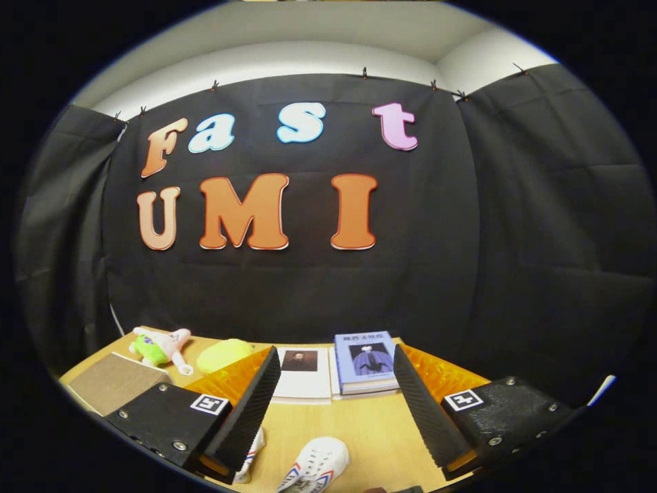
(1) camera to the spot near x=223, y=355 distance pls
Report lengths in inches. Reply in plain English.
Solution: The depth of the spot near x=223, y=355 is 17.8 in.
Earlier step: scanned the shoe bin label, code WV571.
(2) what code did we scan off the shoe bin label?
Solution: WV571
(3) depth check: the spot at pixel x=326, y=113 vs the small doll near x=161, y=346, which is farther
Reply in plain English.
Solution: Between the spot at pixel x=326, y=113 and the small doll near x=161, y=346, the object deeper in the scene is the spot at pixel x=326, y=113.
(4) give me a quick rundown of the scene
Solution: A two-jaw gripper with square black-and-white markers reaches over a light tabletop holding books, a pink and green plush toy, a yellow rounded item and white sneakers. Behind it hangs a black cloth backdrop with colorful cutout letters. The view is round, like a fisheye lens.
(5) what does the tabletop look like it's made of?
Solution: Light wood or wood-look laminate
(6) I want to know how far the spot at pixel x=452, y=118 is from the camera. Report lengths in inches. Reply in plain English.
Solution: The spot at pixel x=452, y=118 appears at a camera distance of 30.4 in.
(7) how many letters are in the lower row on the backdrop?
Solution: There are three letters in the lower row.
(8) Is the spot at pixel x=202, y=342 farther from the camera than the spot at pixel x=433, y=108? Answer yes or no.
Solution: No.
